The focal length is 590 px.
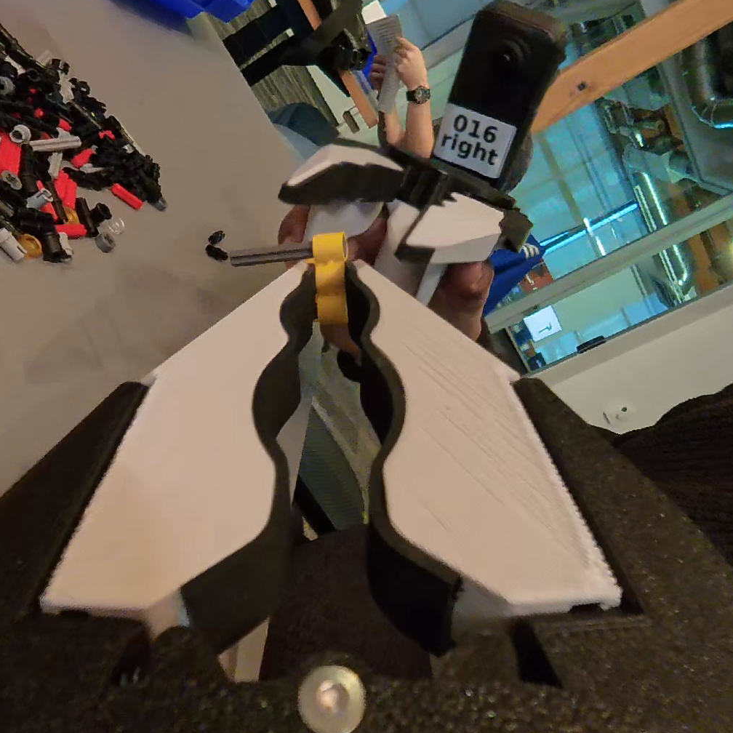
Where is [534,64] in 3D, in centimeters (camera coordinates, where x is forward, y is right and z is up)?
(27.3, 7.9, 14.5)

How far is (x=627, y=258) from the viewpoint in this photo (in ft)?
13.030

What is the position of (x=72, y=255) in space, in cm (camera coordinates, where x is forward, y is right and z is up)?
(20.7, -10.9, 4.2)

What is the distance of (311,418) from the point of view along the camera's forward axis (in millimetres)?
505

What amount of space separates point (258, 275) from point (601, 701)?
0.335 metres

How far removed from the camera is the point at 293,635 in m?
0.237

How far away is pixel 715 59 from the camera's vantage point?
3570mm

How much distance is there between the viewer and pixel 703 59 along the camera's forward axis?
3.525m

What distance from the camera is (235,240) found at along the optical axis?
35.9 centimetres

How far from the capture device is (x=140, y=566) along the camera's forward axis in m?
0.067

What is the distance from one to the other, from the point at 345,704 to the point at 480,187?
0.256m

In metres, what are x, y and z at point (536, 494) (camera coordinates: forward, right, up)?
(0.079, 0.022, -0.016)

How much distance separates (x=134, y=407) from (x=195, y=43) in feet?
1.624

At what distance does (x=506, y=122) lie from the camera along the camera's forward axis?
0.294 metres

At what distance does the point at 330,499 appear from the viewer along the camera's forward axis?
472mm
